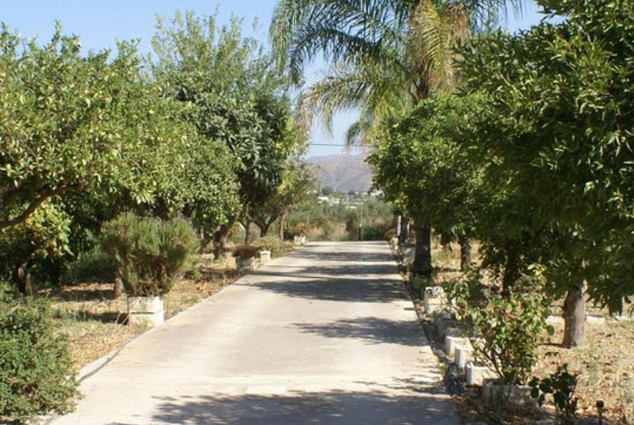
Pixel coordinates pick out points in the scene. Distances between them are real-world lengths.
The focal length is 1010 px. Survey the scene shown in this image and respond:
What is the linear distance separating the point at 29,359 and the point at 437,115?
13344 mm

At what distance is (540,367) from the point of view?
38.6 ft

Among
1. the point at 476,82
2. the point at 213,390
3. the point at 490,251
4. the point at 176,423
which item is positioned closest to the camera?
the point at 476,82

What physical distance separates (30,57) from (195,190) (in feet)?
29.8

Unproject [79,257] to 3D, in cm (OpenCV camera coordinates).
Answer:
(-570, 108, 2413)

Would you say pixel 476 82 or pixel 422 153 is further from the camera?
pixel 422 153

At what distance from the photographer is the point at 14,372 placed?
8.23 meters

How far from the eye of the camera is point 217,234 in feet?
97.9

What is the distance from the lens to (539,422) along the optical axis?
852 cm

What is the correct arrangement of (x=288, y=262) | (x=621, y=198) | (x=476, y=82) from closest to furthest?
1. (x=621, y=198)
2. (x=476, y=82)
3. (x=288, y=262)

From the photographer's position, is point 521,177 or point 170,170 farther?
point 170,170

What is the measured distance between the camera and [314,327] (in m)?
15.5

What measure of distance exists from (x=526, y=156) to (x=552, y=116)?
15.0 inches

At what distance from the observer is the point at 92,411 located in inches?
357

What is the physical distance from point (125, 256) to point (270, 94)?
9222 millimetres

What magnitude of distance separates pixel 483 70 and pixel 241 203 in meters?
18.7

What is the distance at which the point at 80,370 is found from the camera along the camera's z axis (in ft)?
36.8

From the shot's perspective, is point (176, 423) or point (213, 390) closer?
point (176, 423)

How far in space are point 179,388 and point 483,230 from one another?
4795 millimetres

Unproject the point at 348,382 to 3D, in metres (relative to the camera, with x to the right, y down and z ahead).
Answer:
(0.33, 1.80, 10.68)

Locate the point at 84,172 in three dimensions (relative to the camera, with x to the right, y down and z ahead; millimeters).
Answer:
(-2727, -469, 11770)

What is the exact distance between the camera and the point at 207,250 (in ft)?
118

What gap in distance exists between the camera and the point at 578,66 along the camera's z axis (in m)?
5.51
